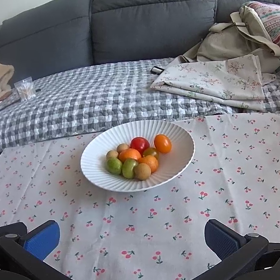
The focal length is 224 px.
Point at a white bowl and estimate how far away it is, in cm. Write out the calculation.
Pixel: (174, 138)
Edge pixels: (80, 165), (194, 147)
Apparent span = sqrt((194 - 80)^2 + (165 - 147)^2) = 115 px
Actual span: about 21.1 cm
Distance = focal length * actual span / apparent span = 224 * 21.1 / 115 = 41.1 cm
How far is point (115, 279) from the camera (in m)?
0.268
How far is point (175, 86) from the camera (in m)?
0.545
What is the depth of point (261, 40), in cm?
52.3
